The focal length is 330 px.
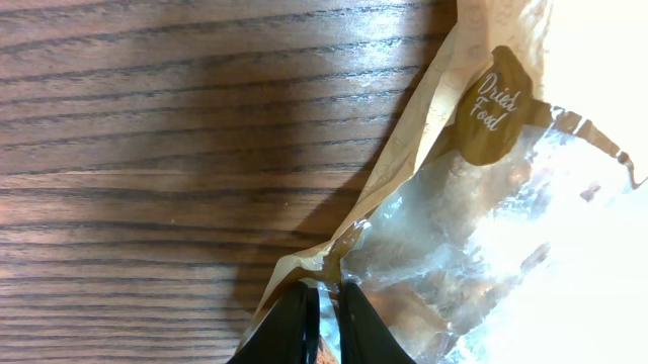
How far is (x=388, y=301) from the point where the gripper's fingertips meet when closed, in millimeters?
21

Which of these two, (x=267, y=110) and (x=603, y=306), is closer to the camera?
(x=267, y=110)

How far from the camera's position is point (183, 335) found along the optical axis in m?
0.107

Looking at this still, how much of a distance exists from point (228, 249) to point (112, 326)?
0.046m

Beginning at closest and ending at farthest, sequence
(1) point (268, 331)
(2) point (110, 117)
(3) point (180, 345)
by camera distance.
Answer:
(1) point (268, 331)
(2) point (110, 117)
(3) point (180, 345)

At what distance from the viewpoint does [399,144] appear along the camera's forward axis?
0.298 feet

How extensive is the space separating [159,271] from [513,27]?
0.120 meters

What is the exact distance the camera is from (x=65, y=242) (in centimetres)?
9.4

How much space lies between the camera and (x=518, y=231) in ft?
0.315

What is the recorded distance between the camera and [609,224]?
0.102 m

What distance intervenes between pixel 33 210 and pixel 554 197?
0.484 feet

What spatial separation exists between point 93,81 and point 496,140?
10.6 centimetres

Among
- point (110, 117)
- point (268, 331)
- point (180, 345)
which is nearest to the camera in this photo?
point (268, 331)

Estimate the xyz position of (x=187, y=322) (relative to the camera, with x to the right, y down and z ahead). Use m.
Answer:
(-0.044, 0.045, 0.105)

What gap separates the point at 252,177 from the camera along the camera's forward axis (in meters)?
0.094

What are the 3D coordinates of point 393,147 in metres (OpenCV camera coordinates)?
(0.019, -0.010, 0.092)

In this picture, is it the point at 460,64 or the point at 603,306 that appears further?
the point at 603,306

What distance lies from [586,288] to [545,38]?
83mm

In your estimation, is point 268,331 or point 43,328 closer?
point 268,331

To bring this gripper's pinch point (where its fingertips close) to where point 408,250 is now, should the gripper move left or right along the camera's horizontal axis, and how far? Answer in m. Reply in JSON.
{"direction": "right", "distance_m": 0.025}

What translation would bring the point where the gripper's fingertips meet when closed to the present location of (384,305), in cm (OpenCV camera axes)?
(1.9, 0.4, 0.5)

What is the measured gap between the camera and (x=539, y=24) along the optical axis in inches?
3.32

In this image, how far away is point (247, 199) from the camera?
0.313 feet

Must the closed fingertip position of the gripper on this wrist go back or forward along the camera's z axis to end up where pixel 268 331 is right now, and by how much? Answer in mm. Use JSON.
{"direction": "back", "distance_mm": 30}

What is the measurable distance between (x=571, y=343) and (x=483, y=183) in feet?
0.252

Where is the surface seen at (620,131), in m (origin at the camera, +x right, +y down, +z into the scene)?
(0.086, -0.015, 0.095)

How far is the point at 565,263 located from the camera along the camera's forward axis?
10.4 centimetres
